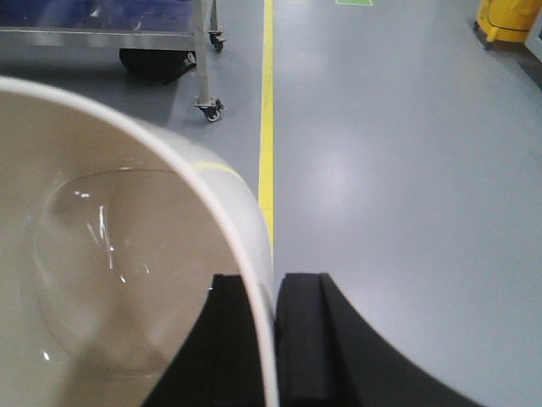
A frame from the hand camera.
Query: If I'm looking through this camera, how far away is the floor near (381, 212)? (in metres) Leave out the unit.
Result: 1.50
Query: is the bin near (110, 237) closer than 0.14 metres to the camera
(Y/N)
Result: N
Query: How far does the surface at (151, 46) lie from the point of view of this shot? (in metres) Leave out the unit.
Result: 1.56
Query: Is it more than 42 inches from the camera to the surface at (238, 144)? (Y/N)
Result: Y
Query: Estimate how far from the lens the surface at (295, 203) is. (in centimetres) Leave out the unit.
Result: 152
